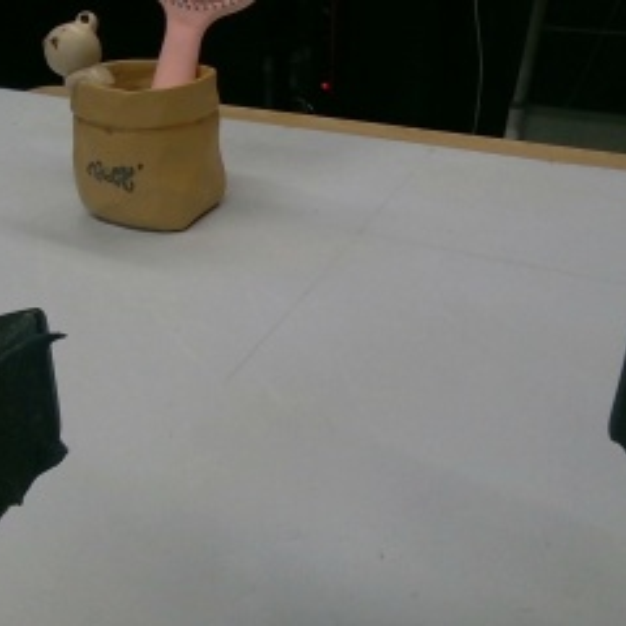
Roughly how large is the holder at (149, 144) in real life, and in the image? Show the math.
Actual size ≈ 7.6 cm
Edge pixels: (75, 150), (218, 141)
Size in the image = √((218 - 75)² + (150 - 141)²) = 143 px
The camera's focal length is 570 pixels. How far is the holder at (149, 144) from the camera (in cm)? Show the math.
Distance from the camera = focal length · actual size / size in the image = 570 · 7.6 / 143 = 30.3 cm
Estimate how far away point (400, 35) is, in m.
1.60
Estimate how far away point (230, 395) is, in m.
0.20
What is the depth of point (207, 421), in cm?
19.5
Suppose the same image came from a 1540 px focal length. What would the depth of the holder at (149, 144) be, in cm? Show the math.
Distance from the camera = focal length · actual size / size in the image = 1540 · 7.6 / 143 = 81.8 cm
